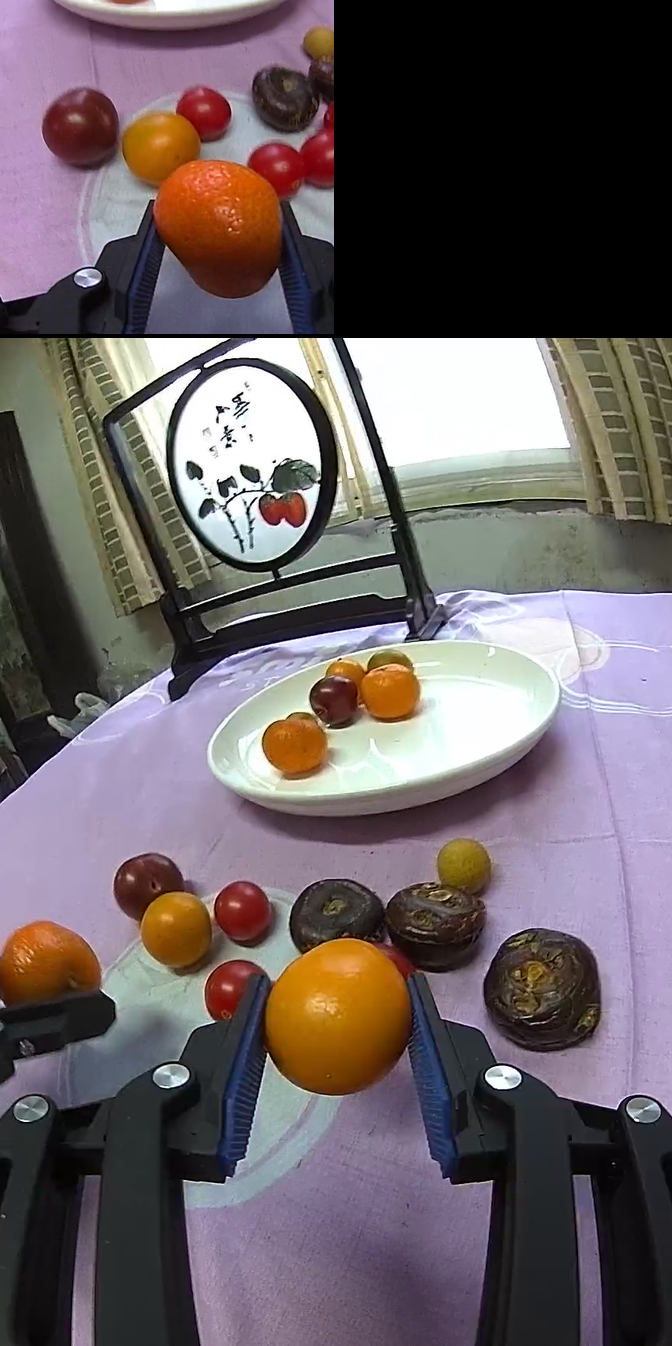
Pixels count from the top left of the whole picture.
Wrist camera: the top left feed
**Question:** Width across the bumpy deep-orange mandarin at (221, 226), please. (Unit: millimetres)
**Answer:** 33 millimeters.

**Question:** The yellow tomato at (160, 146) is how far from the camera? (Unit: millimetres)
**Answer:** 164 millimeters.

**Question:** Estimate the true distance between the yellow tomato at (160, 146) and the dark plum at (80, 126). (Unit: millimetres)
**Answer:** 42 millimeters.

**Question:** whats closer to the camera the bumpy deep-orange mandarin at (221, 226) or the dark plum at (80, 126)
**Answer:** The bumpy deep-orange mandarin.

